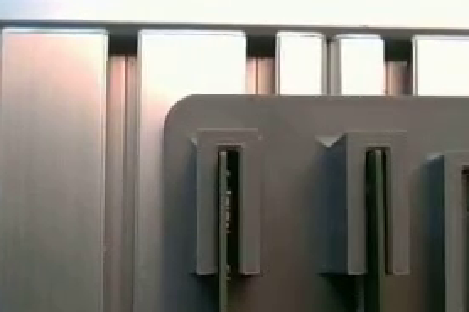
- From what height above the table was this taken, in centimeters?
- The camera is at 19.0 centimetres.
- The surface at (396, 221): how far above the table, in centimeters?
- Its height is 3.2 centimetres.
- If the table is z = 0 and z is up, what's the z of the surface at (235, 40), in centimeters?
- Its height is 0.0 centimetres.
